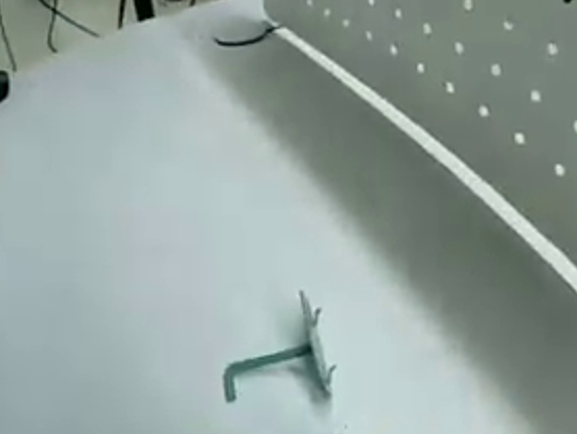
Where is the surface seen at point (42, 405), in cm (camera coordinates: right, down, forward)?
(-11.2, 8.1, 16.0)

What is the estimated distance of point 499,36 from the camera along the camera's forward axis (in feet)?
0.583

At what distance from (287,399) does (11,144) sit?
0.294 m

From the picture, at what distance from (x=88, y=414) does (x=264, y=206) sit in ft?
0.450

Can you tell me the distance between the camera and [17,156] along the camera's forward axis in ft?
0.939

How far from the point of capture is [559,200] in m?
0.182

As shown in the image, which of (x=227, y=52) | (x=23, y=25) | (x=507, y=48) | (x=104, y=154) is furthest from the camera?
(x=23, y=25)

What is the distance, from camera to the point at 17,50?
2.401m

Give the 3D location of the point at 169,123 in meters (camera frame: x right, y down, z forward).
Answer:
(-0.084, -0.066, 0.296)

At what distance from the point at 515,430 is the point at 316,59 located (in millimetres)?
303

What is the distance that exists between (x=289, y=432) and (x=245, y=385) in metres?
0.027

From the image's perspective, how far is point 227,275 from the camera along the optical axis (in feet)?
0.673

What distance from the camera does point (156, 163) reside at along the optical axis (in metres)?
0.265

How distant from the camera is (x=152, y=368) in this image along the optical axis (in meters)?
0.173

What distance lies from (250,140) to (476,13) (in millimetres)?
155

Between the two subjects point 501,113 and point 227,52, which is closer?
point 501,113

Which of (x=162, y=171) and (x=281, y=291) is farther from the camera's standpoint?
(x=162, y=171)

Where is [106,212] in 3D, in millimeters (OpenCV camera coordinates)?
(-105, -4, 238)

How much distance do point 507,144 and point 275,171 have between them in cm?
13.0

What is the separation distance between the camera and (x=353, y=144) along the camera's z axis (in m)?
0.268

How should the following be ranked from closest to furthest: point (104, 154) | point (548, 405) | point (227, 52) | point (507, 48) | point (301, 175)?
point (548, 405) < point (507, 48) < point (301, 175) < point (104, 154) < point (227, 52)

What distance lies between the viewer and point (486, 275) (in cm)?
19.7
